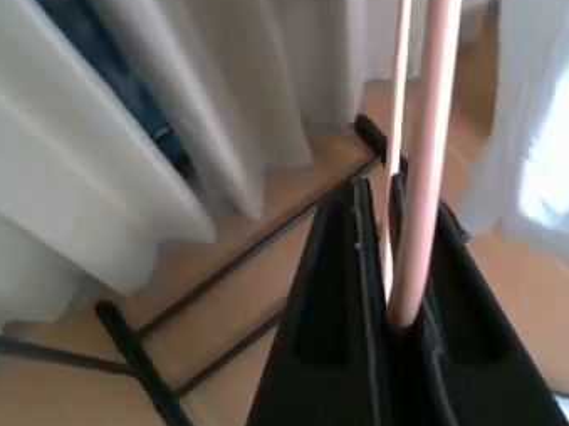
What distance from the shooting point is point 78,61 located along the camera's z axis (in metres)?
0.700

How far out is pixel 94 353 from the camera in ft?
4.131

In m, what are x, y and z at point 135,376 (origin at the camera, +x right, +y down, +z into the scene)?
(-0.307, 0.340, 1.161)

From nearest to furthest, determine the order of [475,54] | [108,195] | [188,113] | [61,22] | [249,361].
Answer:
[61,22] → [188,113] → [108,195] → [249,361] → [475,54]

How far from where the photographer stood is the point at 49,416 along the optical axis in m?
1.237

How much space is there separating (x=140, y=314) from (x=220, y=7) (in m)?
0.746

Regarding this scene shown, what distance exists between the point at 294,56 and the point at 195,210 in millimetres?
374

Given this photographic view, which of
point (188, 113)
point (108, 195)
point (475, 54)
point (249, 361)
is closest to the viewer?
point (188, 113)

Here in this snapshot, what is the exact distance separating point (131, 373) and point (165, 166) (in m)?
0.448

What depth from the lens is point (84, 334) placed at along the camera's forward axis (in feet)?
4.191

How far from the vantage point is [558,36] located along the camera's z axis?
348mm

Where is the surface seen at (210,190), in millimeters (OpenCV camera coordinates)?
(-152, -48, 1176)

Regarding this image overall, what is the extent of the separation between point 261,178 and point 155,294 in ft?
1.193

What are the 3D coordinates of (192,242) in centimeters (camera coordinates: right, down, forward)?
(-21.5, 7.0, 132.3)

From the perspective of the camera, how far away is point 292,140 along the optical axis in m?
1.205

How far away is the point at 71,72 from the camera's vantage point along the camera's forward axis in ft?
2.321

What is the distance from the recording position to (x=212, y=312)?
126.1 cm

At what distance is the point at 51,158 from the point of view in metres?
0.873

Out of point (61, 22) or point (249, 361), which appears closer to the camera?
point (61, 22)

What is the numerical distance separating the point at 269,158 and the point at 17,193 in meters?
0.597

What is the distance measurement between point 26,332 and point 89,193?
0.495 m

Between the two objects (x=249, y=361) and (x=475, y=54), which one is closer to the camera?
(x=249, y=361)

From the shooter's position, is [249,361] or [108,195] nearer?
[108,195]
